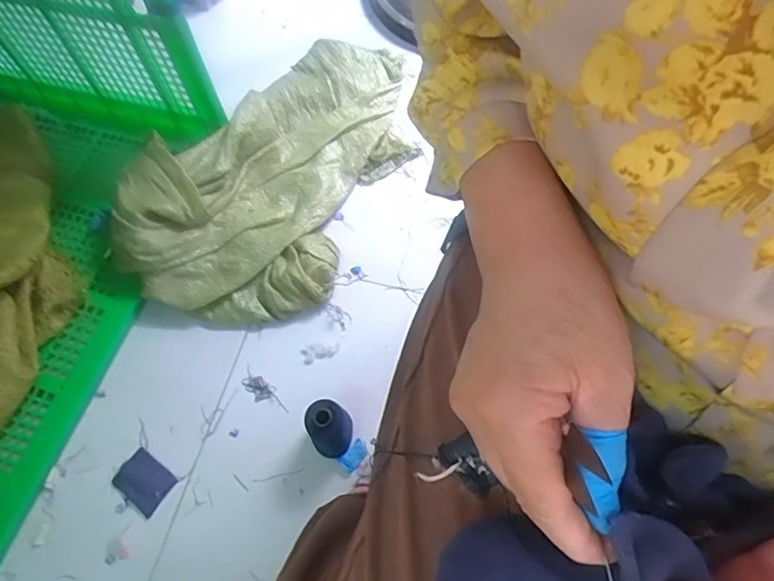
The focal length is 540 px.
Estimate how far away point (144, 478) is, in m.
0.763
